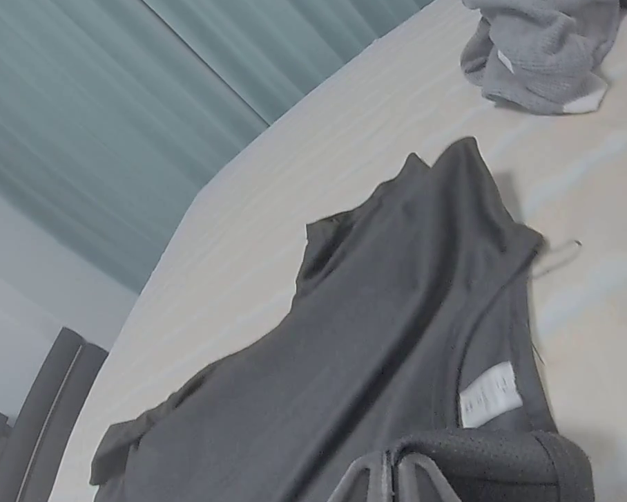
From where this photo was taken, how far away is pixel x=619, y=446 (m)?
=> About 0.088 metres.
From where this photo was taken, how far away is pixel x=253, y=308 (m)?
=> About 0.378 metres.
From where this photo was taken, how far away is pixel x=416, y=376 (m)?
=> About 0.173 metres.
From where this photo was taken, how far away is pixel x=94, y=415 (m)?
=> About 0.661 metres.
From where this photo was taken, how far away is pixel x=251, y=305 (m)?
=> About 0.386 metres.
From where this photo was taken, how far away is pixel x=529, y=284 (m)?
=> About 0.159 metres.
